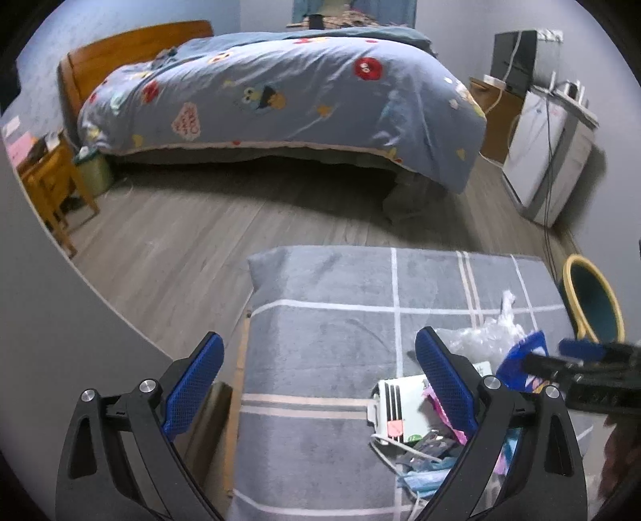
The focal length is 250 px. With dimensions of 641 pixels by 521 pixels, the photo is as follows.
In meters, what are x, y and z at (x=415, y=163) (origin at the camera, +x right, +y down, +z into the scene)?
(0.250, -0.270, 0.587)

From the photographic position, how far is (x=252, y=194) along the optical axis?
33.25 inches

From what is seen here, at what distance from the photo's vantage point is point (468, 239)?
28.57 inches

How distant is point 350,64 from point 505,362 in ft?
2.335

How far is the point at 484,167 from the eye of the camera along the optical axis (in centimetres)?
114.0

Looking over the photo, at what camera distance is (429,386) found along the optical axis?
20.8 cm

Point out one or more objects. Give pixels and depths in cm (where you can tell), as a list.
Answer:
- white appliance [549, 160]
- blue patterned quilt [281, 92]: 59.0 cm

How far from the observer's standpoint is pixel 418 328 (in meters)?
0.287

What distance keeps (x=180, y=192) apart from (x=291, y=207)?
498mm

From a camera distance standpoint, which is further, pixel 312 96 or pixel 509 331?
pixel 312 96

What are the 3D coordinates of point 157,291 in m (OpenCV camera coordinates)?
(-0.455, 0.073, 0.574)

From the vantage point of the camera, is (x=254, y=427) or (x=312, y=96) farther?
(x=312, y=96)

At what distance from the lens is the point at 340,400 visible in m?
0.232

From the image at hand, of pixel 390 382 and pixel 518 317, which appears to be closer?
pixel 390 382

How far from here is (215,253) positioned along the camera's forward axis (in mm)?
663

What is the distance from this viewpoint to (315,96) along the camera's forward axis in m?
0.575

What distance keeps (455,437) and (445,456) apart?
2.5cm

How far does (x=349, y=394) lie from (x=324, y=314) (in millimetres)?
102
